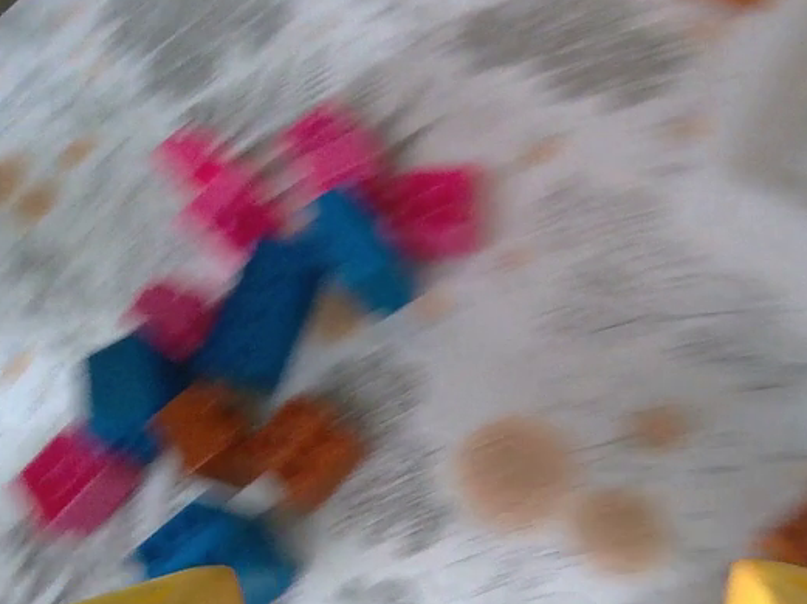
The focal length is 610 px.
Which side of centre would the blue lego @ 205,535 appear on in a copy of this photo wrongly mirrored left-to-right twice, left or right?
Left
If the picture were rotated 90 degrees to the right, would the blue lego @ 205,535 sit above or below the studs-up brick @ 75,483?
Below
